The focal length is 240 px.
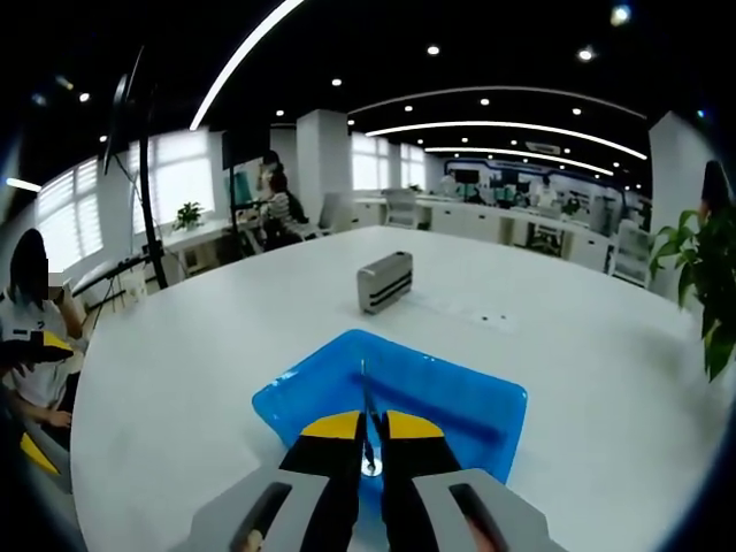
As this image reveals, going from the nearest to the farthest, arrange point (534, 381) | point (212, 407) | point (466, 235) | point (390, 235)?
point (212, 407) < point (534, 381) < point (390, 235) < point (466, 235)

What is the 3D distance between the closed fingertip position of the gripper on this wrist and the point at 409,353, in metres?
0.079

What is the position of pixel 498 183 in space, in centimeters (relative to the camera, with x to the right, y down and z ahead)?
(286.2, -251.6, 450.7)

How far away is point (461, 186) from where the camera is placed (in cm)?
475.1

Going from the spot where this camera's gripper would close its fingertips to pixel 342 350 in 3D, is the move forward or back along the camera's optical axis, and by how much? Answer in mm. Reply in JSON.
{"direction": "forward", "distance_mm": 92}

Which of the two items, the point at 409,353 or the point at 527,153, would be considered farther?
the point at 527,153

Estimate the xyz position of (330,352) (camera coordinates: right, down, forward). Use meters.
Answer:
(-0.036, 0.050, 0.209)

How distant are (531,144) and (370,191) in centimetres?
394.9

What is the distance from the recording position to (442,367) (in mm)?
183

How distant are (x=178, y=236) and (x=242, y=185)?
1062mm

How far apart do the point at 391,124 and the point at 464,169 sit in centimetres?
194.3

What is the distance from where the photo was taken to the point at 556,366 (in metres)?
0.226

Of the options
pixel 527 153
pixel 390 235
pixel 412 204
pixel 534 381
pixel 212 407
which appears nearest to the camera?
pixel 212 407

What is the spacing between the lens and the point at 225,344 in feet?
0.951

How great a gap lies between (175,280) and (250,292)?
1.670 m

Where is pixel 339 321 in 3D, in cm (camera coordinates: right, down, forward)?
(-4.5, 3.8, 34.6)

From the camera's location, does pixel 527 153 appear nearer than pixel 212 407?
No

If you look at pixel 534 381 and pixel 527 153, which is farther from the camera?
pixel 527 153

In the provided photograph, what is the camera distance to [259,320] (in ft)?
1.148

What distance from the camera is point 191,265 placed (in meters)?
3.060

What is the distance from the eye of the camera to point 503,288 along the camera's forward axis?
438 millimetres

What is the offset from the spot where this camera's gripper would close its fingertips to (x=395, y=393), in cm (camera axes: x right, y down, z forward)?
(1.8, 3.0, 8.8)

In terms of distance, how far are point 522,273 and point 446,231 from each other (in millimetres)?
2175

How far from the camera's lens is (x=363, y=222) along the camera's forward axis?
131.52 inches

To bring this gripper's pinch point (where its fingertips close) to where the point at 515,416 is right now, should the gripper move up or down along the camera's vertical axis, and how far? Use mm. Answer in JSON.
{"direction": "down", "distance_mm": 22}

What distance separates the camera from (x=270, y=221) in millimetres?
2100

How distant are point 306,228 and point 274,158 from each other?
0.892 meters
